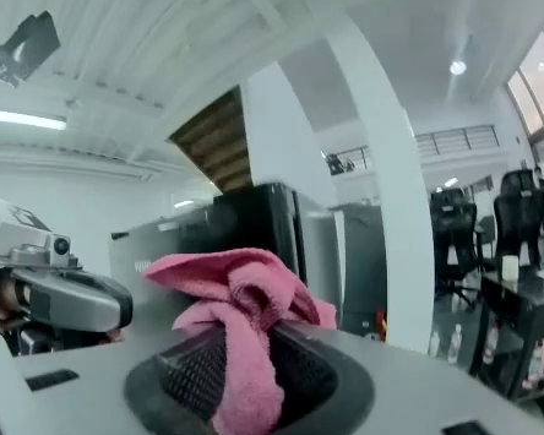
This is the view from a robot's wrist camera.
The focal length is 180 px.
The point at (264, 175) and the point at (128, 142): distance?
A. 9.91 m B. 6.19 m C. 2.41 m D. 3.86 m
-> C
In this picture, how far from the camera is the point at (128, 142)?
A. 1.41 m B. 0.54 m C. 0.87 m D. 2.27 m
-> D
How far back from the lens is the point at (181, 135)?
A. 2.29 m B. 1.06 m C. 0.49 m
-> A
How far apart are the point at (349, 232) and the point at (181, 135) in real space, point to point?
A. 4.49 m B. 2.40 m C. 15.65 m D. 8.38 m
-> B
Find the depth of the point at (264, 175).
A. 1.51 m B. 2.84 m
-> A
Checking: how far is the point at (390, 169) from the point at (115, 199)?
A. 3.76 m B. 10.63 m C. 17.89 m D. 6.32 m
-> A
depth of the point at (162, 99)
A. 1.79 m B. 3.41 m
-> A
I need to know: is the point at (390, 169) nearer the camera than the point at (349, 232) is?
A. Yes B. No
-> A
